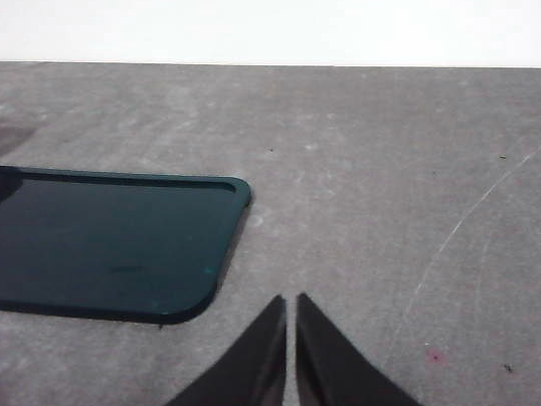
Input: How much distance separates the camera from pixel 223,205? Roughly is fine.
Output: Approximately 37cm
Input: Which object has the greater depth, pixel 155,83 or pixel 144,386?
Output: Pixel 155,83
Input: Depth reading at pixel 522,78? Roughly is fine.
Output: Approximately 61cm
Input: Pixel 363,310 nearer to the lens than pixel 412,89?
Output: Yes
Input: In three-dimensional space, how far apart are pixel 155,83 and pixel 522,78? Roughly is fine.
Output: Approximately 51cm
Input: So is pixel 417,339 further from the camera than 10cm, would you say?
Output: Yes
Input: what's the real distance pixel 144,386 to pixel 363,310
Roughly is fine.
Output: Approximately 13cm
